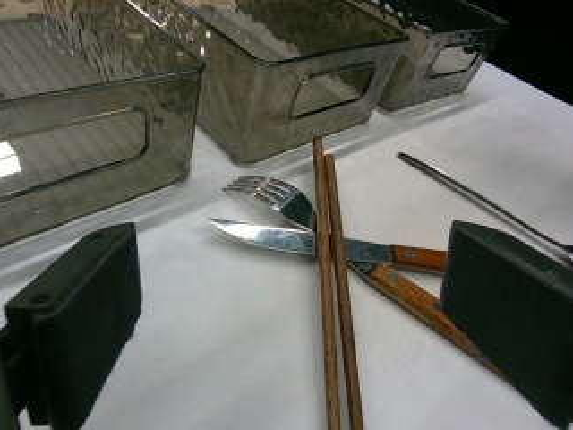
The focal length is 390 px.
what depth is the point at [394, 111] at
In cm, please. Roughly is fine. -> It's 38 cm away.
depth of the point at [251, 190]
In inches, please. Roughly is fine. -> Around 9 in.
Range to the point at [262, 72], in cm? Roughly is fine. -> The depth is 22 cm.
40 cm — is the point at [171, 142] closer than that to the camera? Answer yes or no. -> yes
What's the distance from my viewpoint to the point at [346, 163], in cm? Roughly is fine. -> Around 30 cm.
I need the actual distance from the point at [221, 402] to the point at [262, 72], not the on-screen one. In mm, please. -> Straight line: 168 mm.
